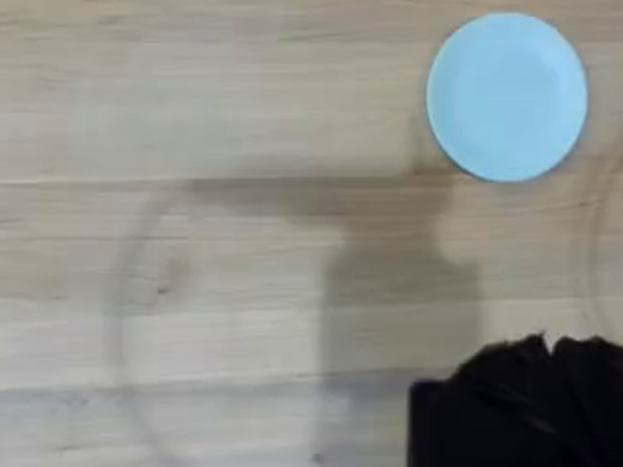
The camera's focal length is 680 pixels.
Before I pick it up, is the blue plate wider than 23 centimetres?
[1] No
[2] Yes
[1] No
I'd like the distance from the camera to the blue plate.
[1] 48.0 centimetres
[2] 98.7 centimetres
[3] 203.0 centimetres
[1] 48.0 centimetres
